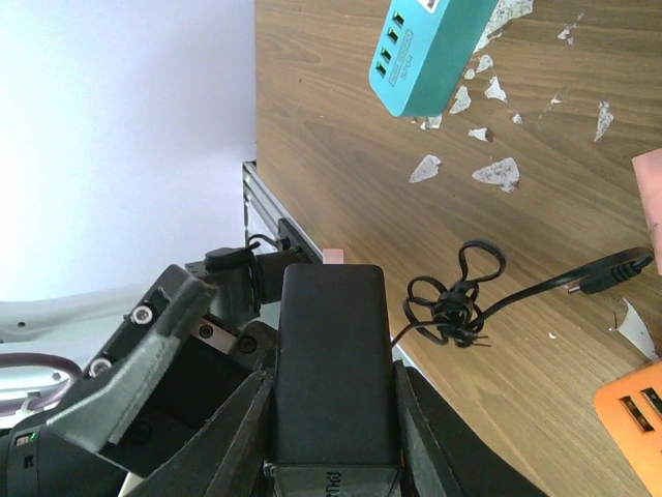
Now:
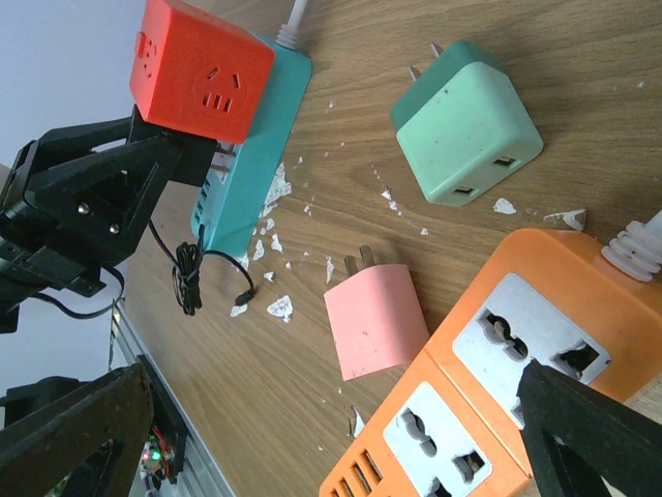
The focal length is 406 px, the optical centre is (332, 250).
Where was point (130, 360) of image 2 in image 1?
[270, 225]
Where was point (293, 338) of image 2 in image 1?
[517, 210]
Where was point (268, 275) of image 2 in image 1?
[477, 133]
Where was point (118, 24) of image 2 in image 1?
out of view
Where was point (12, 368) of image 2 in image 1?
[168, 228]
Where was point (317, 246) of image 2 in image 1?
[580, 90]
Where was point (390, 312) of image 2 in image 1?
out of view
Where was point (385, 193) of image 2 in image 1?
out of view
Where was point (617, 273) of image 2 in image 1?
out of view
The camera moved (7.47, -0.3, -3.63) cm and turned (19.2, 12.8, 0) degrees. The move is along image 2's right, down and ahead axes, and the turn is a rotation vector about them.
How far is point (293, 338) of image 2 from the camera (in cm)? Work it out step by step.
In image 1: (517, 210)
Lens distortion: small
With the camera's turn undone = (517, 210) rotated by (-19.2, -12.8, 0) degrees = (418, 347)
Parallax in x = 418 - 293 = 125 px
Pixels from centre = 418 - 332 = 86 px
Depth = (focal length · move right - pixels from centre · move ahead) / parallax = (406 · 7.47 - 86 · (-3.63)) / 125 = (3032.82 - (-312.18)) / 125 = 3345 / 125 = 26.8 cm
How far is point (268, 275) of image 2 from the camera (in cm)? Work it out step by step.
In image 1: (477, 133)
Lens distortion: small
With the camera's turn undone = (477, 133) rotated by (-19.2, -12.8, 0) degrees = (377, 275)
Parallax in x = 377 - 268 = 109 px
Pixels from centre = 377 - 332 = 45 px
Depth = (focal length · move right - pixels from centre · move ahead) / parallax = (406 · 7.47 - 45 · (-3.63)) / 109 = (3032.82 - (-163.35)) / 109 = 3196.17 / 109 = 29.3 cm
